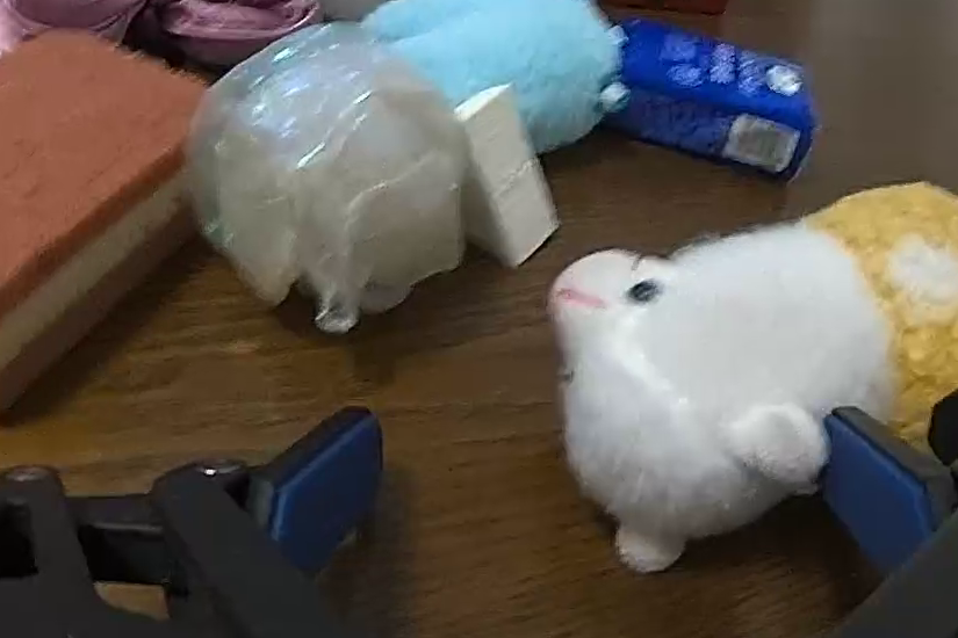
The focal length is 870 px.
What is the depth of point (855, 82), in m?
0.404
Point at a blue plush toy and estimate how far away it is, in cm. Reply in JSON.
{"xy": [498, 53], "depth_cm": 26.3}
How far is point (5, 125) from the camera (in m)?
0.170
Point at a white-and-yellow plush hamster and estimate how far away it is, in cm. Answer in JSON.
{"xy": [771, 349], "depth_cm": 15.7}
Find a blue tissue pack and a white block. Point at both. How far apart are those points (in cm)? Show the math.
Blue tissue pack: pixel (718, 95), depth: about 28.9 cm
White block: pixel (511, 176), depth: about 22.6 cm
Difference in the image plane: about 6.9 cm
Depth difference = 28.9 - 22.6 = 6.3 cm
Straight-line distance = sqrt(difference in the image plane^2 + depth difference^2) = sqrt(6.9^2 + 6.3^2) = 9.3 cm
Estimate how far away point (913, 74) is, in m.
0.439
